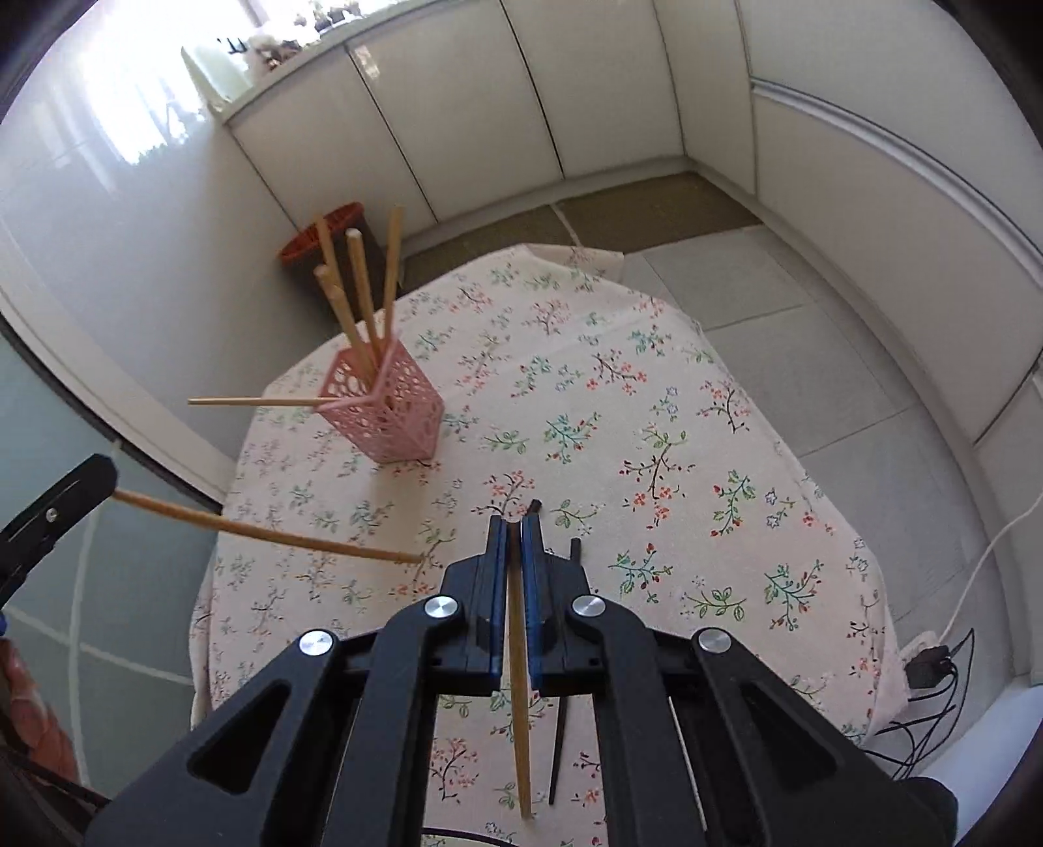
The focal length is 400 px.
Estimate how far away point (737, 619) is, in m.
0.215
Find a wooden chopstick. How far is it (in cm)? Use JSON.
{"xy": [371, 328], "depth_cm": 28.9}
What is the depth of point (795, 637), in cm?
19.1
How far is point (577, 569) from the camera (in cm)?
9.6
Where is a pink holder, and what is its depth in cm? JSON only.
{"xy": [392, 421], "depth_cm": 32.2}
